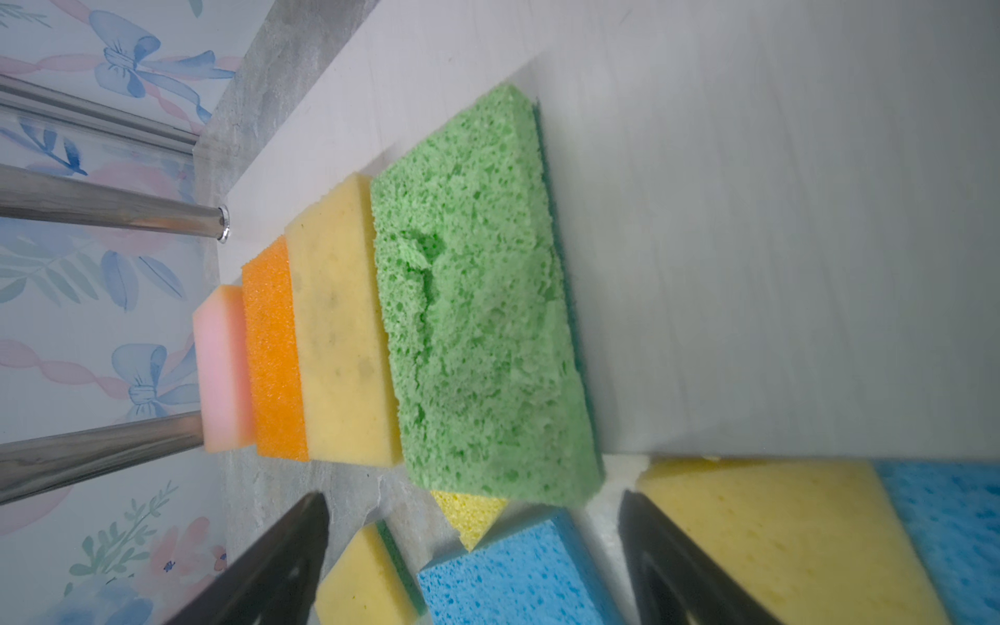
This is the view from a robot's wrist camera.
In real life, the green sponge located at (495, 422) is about 11.9 cm long.
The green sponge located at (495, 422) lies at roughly 11.4 cm from the camera.
